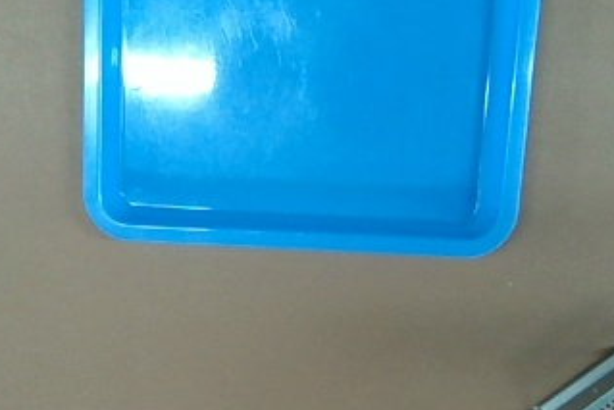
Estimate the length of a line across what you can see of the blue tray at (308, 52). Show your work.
True span: about 33.2 cm
Edges: (85, 59), (529, 75)
Span in pixels = sqrt((529 - 85)^2 + (75 - 59)^2) = 444 px
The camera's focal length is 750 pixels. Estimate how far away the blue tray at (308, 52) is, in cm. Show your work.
Distance = focal length * true span / span in pixels = 750 * 33.2 / 444 = 56.1 cm
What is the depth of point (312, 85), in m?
0.581
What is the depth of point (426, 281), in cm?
60.7
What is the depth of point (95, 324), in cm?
62.5
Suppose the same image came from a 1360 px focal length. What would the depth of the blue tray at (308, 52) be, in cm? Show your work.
Distance = focal length * true span / span in pixels = 1360 * 33.2 / 444 = 101.7 cm
